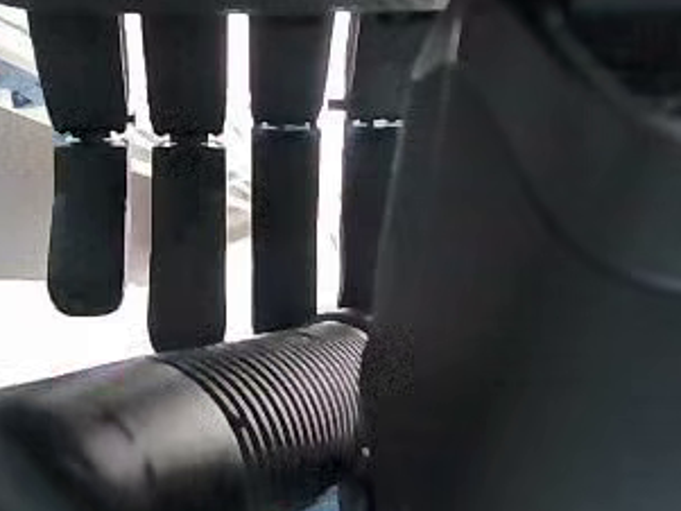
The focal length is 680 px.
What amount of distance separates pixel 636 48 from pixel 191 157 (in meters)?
0.102

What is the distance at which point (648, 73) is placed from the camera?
2.34 inches

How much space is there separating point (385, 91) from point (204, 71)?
0.037 meters

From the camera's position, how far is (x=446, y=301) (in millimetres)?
69

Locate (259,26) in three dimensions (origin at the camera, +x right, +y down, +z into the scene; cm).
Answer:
(-1.7, -4.8, 14.2)

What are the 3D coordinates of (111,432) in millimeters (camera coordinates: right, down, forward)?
(-21, 16, 60)

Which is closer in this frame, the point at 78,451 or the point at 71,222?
the point at 78,451

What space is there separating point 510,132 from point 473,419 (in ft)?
0.093

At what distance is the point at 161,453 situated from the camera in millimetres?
64

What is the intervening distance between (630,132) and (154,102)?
4.25 inches

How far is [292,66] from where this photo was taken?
5.64 inches

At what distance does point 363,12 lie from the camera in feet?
0.403

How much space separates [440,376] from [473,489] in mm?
12

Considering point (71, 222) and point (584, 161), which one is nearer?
point (584, 161)

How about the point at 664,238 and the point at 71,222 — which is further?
the point at 71,222

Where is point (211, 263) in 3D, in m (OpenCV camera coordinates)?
(-0.028, 0.002, 0.148)

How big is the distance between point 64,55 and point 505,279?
3.99 inches

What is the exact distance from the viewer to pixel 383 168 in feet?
0.481

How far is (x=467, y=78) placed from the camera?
0.208ft

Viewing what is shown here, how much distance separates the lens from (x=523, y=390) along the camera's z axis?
6.8 centimetres

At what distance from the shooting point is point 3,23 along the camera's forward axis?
533mm
